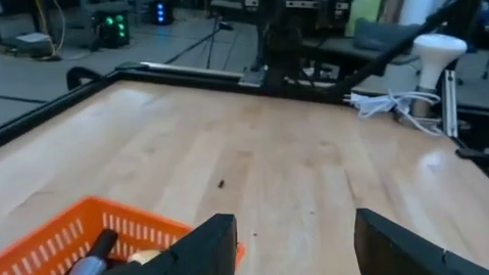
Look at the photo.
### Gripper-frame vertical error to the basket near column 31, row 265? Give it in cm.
10.0 down

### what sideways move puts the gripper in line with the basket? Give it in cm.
18.4 to the left

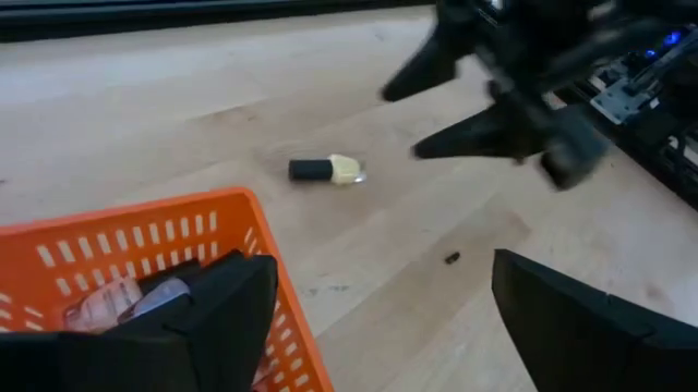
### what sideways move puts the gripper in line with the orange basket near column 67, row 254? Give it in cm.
13.8 to the left

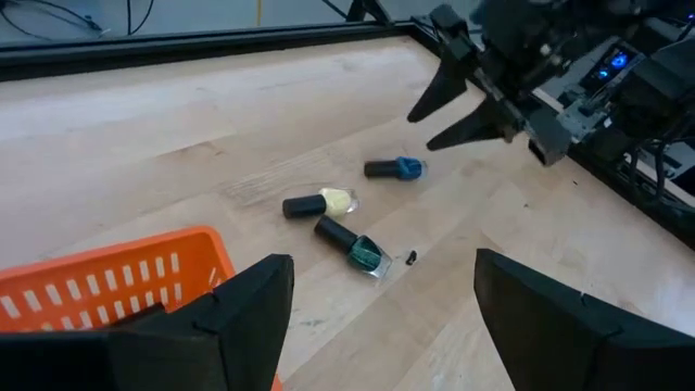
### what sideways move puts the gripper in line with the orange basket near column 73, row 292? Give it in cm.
13.5 to the left

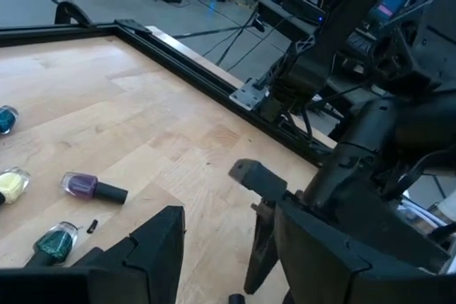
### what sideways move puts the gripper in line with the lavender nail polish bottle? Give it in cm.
12.6 to the left

